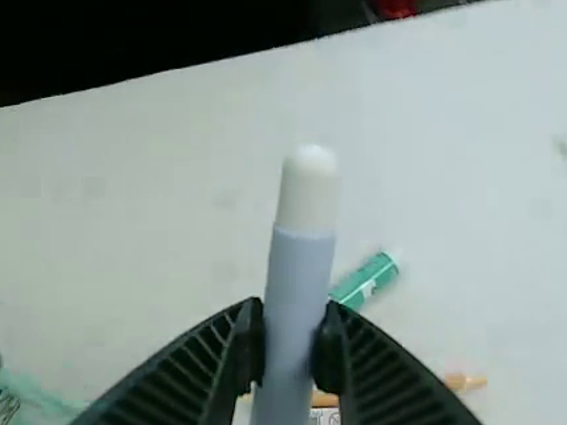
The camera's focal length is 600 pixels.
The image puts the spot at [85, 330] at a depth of 0.43 m.
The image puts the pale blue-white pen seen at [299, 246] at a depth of 0.13 m.
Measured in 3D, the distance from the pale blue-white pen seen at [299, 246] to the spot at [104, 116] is 0.44 m.
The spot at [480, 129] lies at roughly 0.48 m from the camera.
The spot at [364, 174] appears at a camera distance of 0.47 m.
